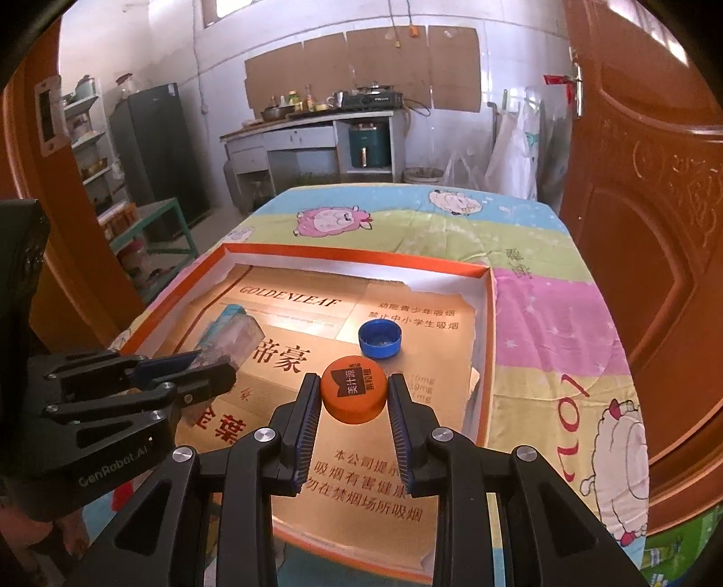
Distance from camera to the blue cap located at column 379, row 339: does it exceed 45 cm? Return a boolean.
false
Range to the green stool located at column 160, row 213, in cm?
115.7
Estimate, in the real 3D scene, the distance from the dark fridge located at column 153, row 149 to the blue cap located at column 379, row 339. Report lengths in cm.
267.4
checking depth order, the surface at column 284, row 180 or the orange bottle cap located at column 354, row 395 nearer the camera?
orange bottle cap located at column 354, row 395
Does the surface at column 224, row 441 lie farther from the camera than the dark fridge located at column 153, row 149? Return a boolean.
false
